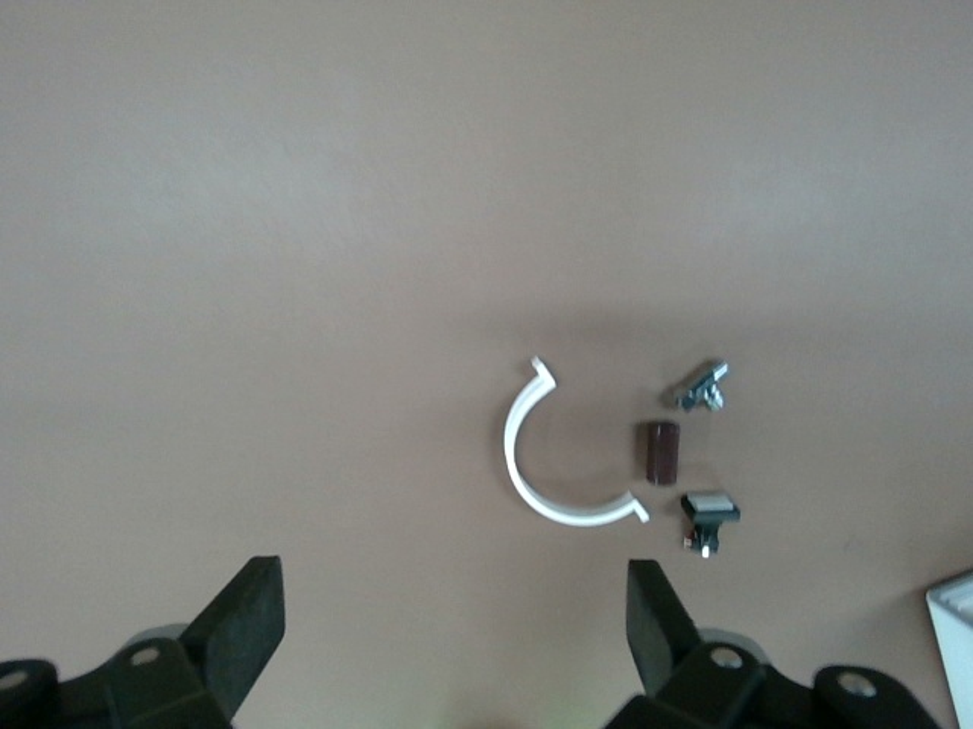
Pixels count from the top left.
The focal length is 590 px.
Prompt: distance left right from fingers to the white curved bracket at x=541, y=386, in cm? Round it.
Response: Right by 6 centimeters

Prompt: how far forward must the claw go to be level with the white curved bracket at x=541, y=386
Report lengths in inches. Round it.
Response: Around 16 inches

